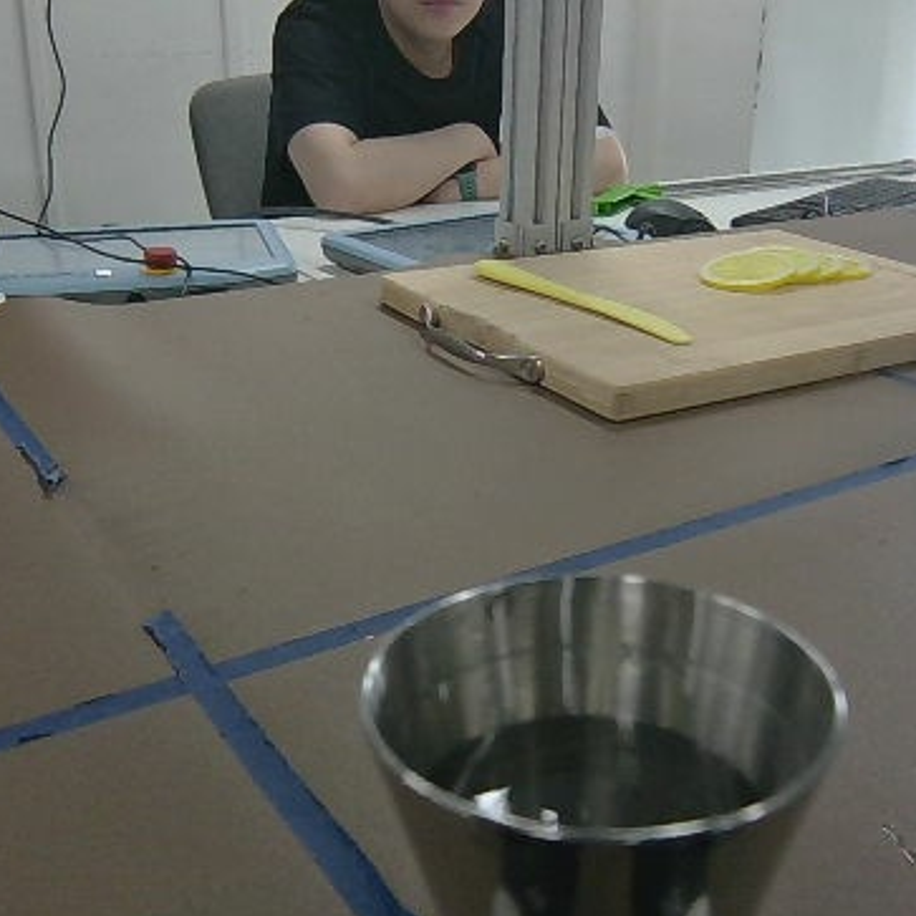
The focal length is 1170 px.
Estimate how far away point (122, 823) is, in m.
0.279
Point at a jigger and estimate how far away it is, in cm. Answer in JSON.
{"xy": [604, 750], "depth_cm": 19.7}
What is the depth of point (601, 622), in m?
0.201
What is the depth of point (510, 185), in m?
0.791
